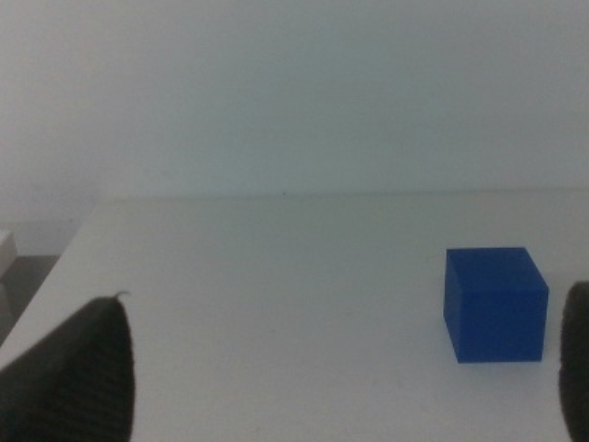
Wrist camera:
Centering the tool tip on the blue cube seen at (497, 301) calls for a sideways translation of 98 millimetres right.
